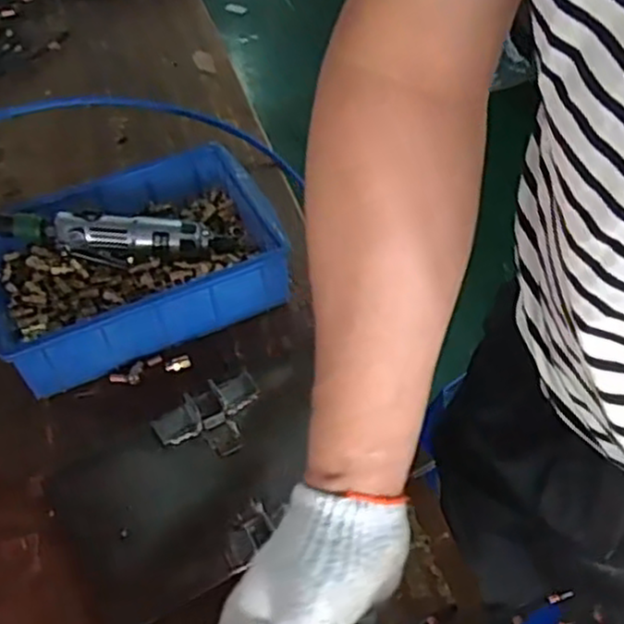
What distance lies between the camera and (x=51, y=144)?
991 mm

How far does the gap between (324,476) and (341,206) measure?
0.466ft

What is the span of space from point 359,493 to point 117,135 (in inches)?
29.16

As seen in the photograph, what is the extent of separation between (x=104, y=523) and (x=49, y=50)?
78.7 centimetres

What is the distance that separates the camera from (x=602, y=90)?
0.258 metres

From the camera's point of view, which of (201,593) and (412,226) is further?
(201,593)

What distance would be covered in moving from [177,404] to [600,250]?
18.96 inches

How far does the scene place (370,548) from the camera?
379 mm

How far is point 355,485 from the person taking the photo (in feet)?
1.269

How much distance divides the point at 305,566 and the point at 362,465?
60mm

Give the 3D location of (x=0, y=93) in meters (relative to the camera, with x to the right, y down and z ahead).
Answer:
(-0.436, -0.304, 1.073)

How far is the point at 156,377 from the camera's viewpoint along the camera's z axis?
727 millimetres

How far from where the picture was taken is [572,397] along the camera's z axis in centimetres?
43.2

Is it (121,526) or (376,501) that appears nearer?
(376,501)

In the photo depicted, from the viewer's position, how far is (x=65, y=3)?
3.922ft

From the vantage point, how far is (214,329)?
765mm

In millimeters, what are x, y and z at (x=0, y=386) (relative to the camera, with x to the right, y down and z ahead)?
(-314, 76, 753)

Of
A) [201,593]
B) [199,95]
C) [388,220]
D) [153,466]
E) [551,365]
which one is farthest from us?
[199,95]

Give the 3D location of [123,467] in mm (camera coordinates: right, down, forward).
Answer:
(-166, 138, 649)

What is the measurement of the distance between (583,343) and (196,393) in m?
0.443

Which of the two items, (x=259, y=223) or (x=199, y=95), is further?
(x=199, y=95)

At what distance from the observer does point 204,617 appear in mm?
559

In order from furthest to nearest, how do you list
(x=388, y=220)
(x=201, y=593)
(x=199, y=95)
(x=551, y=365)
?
1. (x=199, y=95)
2. (x=201, y=593)
3. (x=551, y=365)
4. (x=388, y=220)
